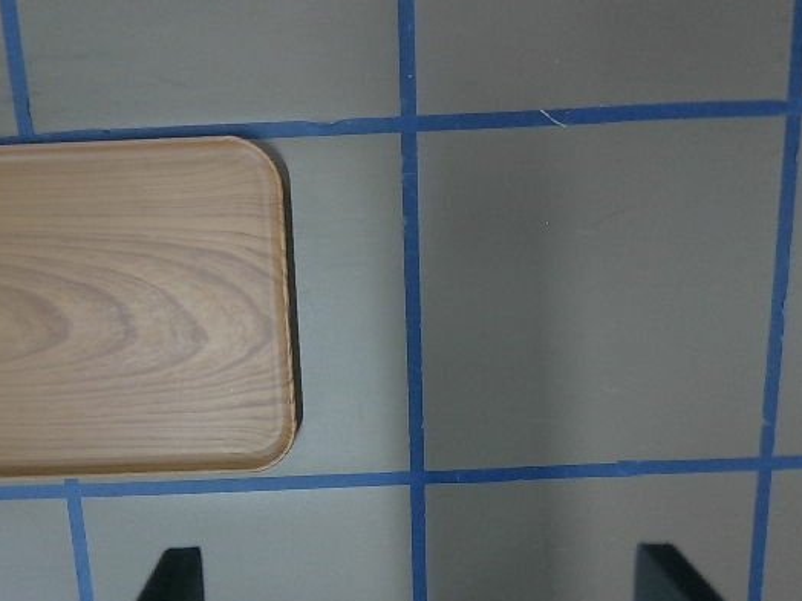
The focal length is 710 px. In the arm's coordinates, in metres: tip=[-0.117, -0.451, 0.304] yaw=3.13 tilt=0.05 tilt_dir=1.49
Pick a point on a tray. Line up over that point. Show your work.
Tray: pixel (77, 302)
Where the gripper would land: (382, 318)
Gap right in the image ≈ -0.202 m
Gap up in the image ≈ 0.016 m
Image right, in the arm's axes = (cos(yaw), sin(yaw)) = (cos(3.13), sin(3.13)) = (-1.000, 0.012)
Image up, in the arm's axes = (-sin(yaw), cos(yaw)) = (-0.012, -1.000)
Move = gap right · image right + gap up · image up = -0.202 · (-1.000, 0.012) + 0.016 · (-0.012, -1.000) = (0.202, -0.018) m
Goal = tip + move = (-0.117, -0.451) + (0.202, -0.018) = (0.085, -0.469) m
Distance to move = √(0.202² + (-0.018)²) = 0.203 m
Lined up before the move (within 0.02 m)? 0.203 ≥ 0.02, so no
